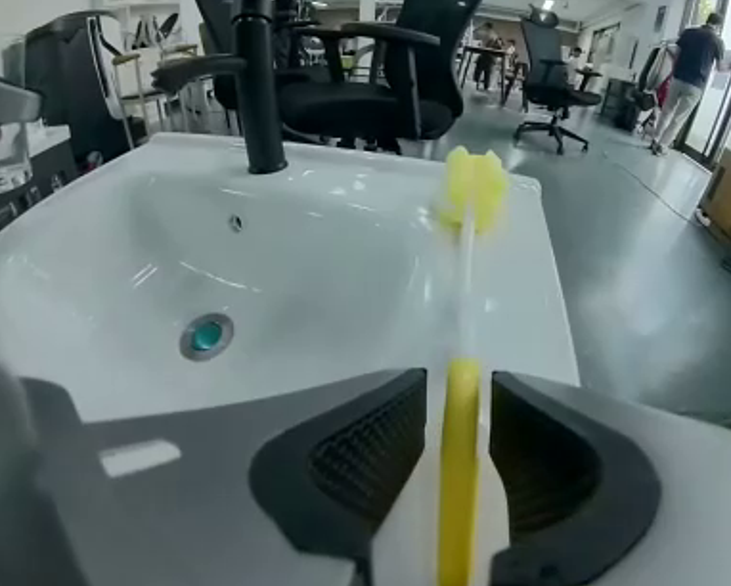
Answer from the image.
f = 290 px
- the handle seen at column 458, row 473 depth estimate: 10 cm
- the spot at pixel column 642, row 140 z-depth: 207 cm
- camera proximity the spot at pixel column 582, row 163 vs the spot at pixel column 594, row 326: The spot at pixel column 594, row 326
